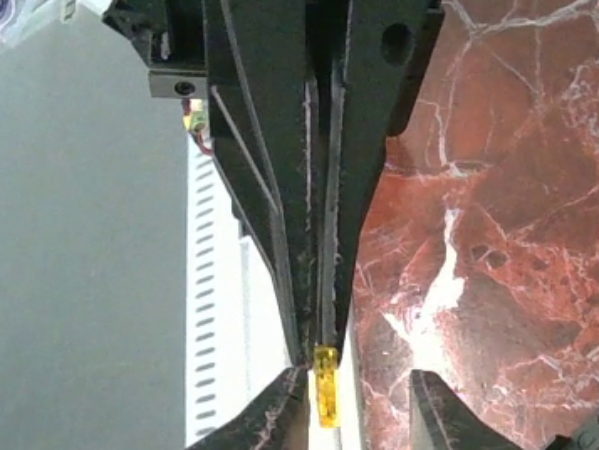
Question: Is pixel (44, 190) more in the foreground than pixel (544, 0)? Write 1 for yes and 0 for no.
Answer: 0

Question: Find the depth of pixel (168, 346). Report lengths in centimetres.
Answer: ~47.1 centimetres

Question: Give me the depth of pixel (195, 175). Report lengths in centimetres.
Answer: ~53.0 centimetres

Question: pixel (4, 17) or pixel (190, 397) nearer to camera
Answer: Pixel (190, 397)

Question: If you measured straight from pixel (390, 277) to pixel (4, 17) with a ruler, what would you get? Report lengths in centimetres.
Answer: ~66.3 centimetres

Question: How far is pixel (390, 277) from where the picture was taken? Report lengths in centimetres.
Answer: ~39.4 centimetres

